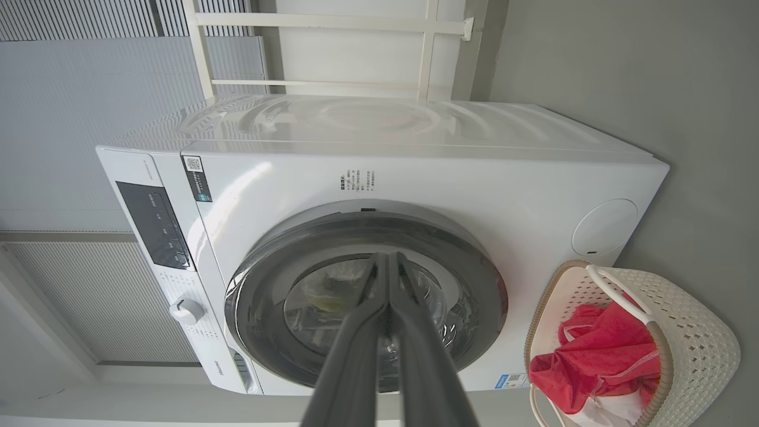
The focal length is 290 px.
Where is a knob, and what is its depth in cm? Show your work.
Location: (185, 310)
Opposite edges: (176, 300), (197, 321)
Span in pixels = sqrt((197 - 176)^2 + (321 - 300)^2) = 30 px
Real span: about 5.2 cm
Distance = focal length * real span / span in pixels = 290 * 5.2 / 30 = 50.3 cm
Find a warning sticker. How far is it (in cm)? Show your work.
Location: (357, 179)
Opposite edges: (340, 180), (375, 180)
Span in pixels = 375 - 340 = 35 px
Real span: about 4.5 cm
Distance = focal length * real span / span in pixels = 290 * 4.5 / 35 = 37.3 cm
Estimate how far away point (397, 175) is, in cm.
37.0
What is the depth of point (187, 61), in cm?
92.5
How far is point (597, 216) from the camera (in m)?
0.407
